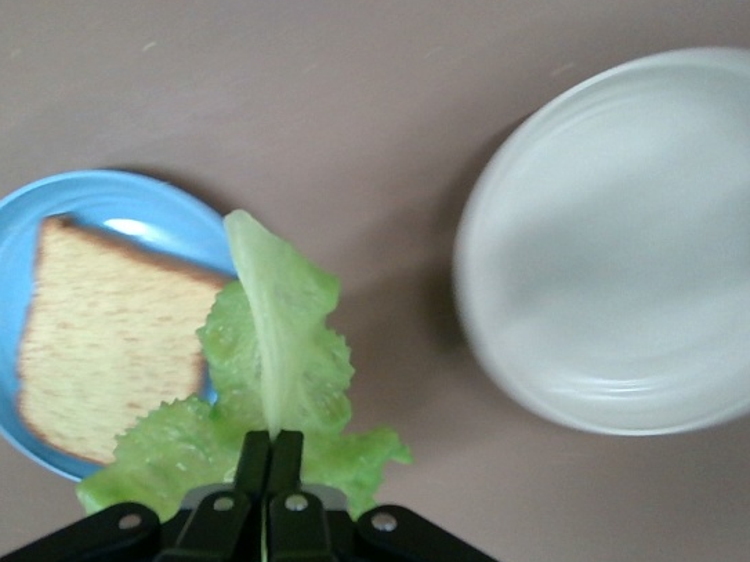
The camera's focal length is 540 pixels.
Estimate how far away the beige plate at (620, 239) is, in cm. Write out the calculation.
Real size ~ 20.4 cm
Edges: (601, 73), (601, 432)
Apparent size = 432 - 73 = 359 px
Distance = focal length * real size / apparent size = 540 * 20.4 / 359 = 30.7 cm
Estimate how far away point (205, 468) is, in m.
0.158
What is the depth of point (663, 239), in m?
0.298
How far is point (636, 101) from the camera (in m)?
0.271
